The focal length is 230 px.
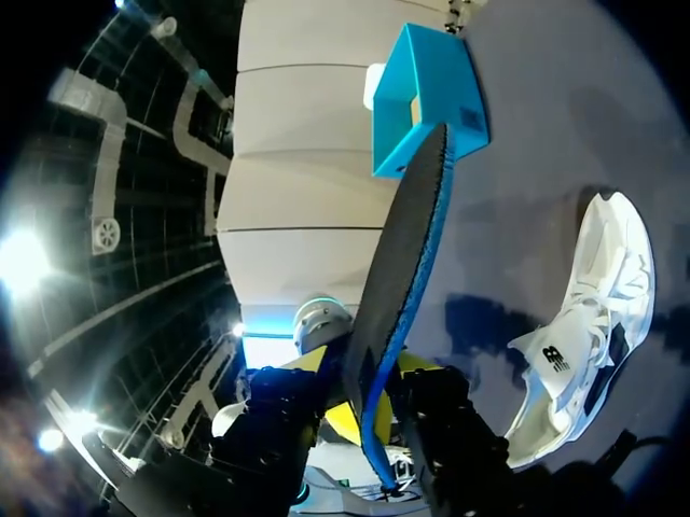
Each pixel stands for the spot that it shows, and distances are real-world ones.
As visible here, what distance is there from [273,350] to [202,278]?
4.596 metres

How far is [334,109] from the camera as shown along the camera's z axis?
5.061ft

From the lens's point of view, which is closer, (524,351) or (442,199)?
(442,199)

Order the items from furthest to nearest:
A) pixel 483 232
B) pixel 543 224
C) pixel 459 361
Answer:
pixel 459 361 > pixel 483 232 > pixel 543 224

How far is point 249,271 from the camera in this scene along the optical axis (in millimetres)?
1712

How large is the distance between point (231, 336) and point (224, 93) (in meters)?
7.390

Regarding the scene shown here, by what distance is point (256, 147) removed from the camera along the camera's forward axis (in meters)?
1.614

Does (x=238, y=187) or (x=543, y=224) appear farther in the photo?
(x=238, y=187)

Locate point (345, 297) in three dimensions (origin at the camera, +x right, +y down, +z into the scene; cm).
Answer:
(-12.7, 29.0, 198.8)

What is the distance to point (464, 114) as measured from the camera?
11.79 inches

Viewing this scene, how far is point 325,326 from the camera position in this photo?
0.863 ft

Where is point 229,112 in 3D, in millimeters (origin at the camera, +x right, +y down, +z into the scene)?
(-3606, -4208, 4424)

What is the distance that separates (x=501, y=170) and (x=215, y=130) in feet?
22.136

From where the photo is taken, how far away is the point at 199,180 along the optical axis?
433.5 cm

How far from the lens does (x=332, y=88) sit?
1440 millimetres

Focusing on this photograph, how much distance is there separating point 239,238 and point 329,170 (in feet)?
2.853

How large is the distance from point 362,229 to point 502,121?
1375 mm

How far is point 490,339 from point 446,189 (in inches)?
15.15

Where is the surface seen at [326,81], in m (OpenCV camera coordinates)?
(-0.277, -1.506, 1.393)

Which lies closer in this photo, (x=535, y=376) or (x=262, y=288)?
(x=535, y=376)

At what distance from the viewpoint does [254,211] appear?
1.530 meters

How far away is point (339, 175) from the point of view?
1.677 metres

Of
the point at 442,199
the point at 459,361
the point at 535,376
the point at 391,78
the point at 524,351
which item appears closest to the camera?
the point at 442,199
